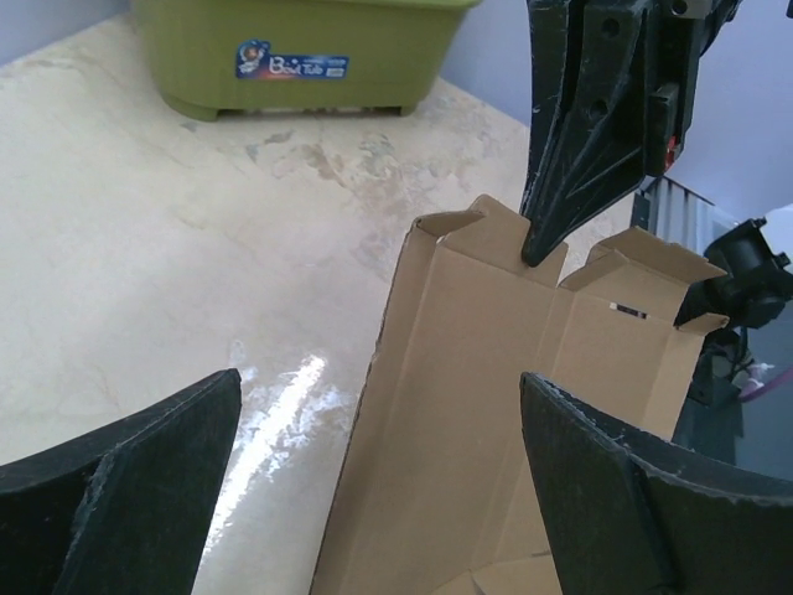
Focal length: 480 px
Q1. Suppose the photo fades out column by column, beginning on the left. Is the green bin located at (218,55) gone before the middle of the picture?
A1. yes

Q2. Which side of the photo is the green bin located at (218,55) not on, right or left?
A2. right

